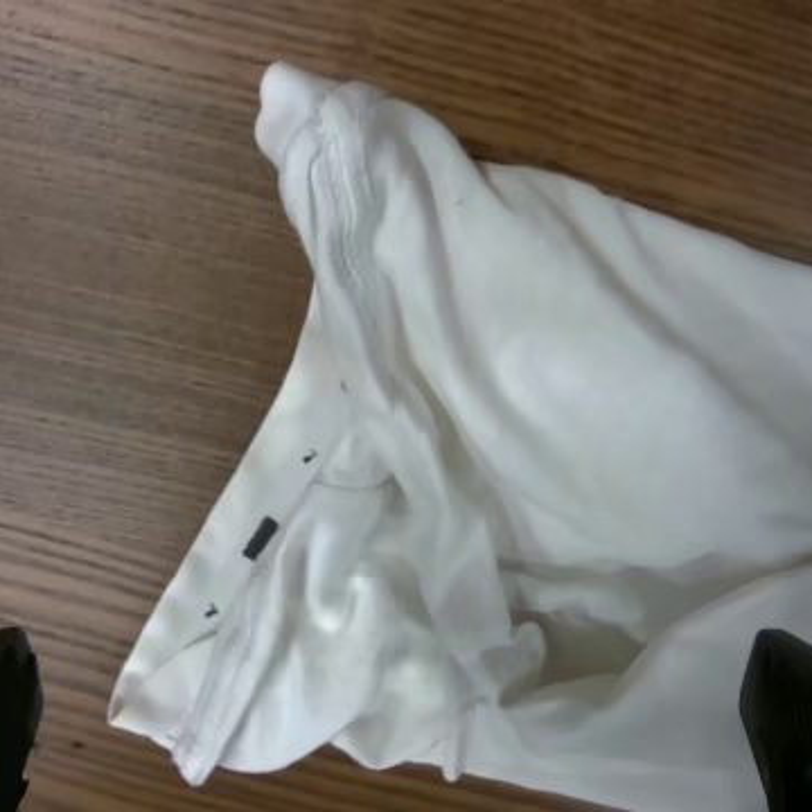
To center on the white garment near (632, 447), the arm must translate right.
For the fingertips to be even with the white garment near (632, 447), the arm must advance eight centimetres.
